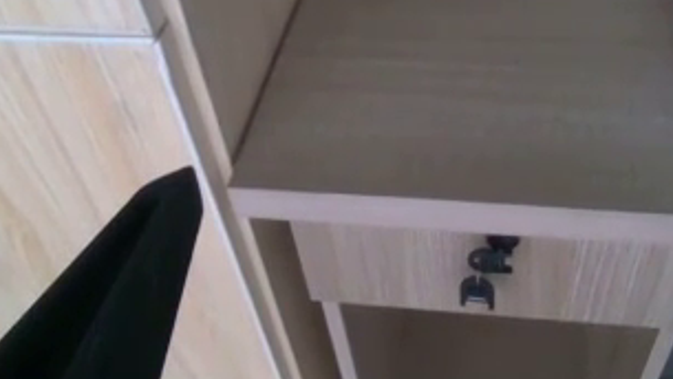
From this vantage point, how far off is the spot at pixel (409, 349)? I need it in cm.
96
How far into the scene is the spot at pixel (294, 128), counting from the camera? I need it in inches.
19
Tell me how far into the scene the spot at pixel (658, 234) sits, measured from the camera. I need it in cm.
41
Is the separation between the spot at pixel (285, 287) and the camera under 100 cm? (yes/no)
Yes.
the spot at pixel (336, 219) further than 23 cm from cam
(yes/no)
Yes.
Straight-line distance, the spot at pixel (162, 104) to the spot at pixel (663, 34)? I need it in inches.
14
